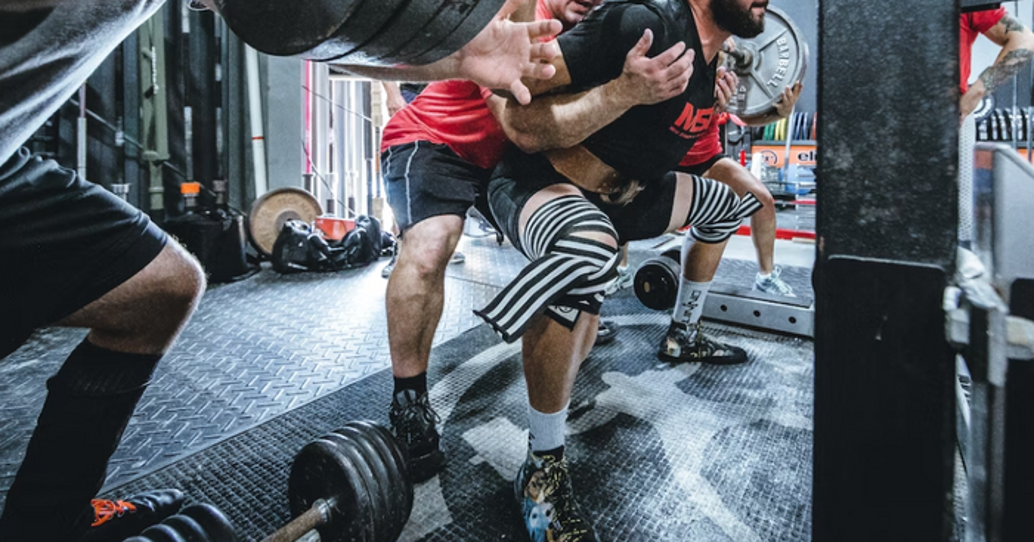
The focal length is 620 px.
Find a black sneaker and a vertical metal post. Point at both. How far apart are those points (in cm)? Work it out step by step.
Black sneaker: pixel (417, 433), depth ≈ 145.7 cm
Vertical metal post: pixel (154, 107), depth ≈ 336.7 cm
Offset across the image ≈ 213.6 cm
Depth offset = 336.7 - 145.7 = 191.0 cm
Straight-line distance = sqrt(offset across the image^2 + depth offset^2) = sqrt(213.6^2 + 191.0^2) = 286.5 cm
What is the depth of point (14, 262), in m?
0.97
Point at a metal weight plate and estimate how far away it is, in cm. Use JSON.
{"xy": [767, 65], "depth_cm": 223.6}
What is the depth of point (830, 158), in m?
0.78
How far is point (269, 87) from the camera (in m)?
4.02
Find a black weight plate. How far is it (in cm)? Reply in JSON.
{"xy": [399, 467], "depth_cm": 114.9}
